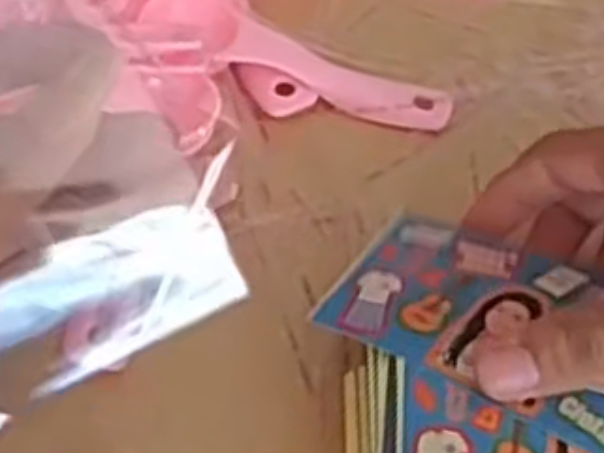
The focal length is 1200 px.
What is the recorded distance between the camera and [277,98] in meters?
0.417

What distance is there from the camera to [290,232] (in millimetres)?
386

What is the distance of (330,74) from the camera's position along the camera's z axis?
0.421m

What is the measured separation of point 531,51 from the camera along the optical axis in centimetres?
43.7

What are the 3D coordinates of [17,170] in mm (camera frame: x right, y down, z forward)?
(-61, -12, 256)

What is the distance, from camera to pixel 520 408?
31.5 centimetres

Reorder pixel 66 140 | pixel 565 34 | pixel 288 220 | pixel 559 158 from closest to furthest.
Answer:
pixel 66 140, pixel 559 158, pixel 288 220, pixel 565 34

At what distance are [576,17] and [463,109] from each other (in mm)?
65

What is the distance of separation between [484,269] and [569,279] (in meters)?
0.024

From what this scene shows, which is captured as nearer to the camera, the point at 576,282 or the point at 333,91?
the point at 576,282

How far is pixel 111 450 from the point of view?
0.335 meters

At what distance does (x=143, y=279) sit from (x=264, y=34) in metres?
0.181

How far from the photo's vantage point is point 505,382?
0.310m

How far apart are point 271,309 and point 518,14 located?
162 millimetres

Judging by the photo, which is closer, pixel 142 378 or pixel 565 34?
pixel 142 378

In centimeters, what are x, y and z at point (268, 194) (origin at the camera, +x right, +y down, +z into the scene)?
(-1.1, -1.1, 40.0)

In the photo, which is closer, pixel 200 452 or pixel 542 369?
pixel 542 369

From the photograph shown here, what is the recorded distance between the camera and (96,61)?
0.850 ft

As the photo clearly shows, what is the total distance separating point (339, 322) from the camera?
1.095ft

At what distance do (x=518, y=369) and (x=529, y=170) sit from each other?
6.7 cm

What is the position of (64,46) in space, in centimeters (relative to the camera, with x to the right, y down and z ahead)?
(-5.2, -3.9, 26.0)

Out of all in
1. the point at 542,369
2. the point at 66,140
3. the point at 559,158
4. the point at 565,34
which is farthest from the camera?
the point at 565,34

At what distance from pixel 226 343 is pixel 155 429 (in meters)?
0.036
